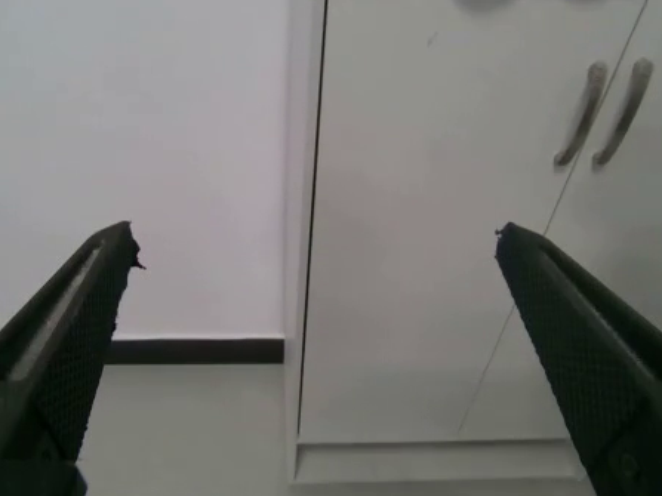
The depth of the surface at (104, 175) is 63 centimetres.
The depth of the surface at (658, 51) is 38 centimetres.
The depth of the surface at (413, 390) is 61 centimetres.
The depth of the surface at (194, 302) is 78 centimetres.
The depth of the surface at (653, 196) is 46 centimetres.
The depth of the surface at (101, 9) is 52 centimetres.
